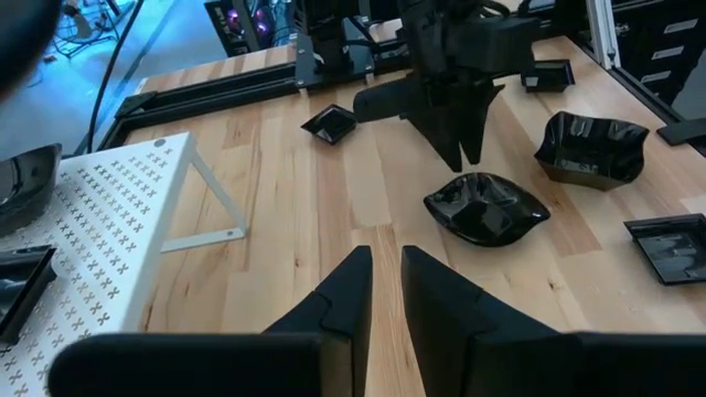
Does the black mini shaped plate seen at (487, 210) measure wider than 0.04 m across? Yes
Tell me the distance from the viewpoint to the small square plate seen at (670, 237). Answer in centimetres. Around 30.1 cm
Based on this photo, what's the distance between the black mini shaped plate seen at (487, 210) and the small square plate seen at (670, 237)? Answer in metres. Around 0.152 m
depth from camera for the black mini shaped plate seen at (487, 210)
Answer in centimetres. Around 32.5 cm
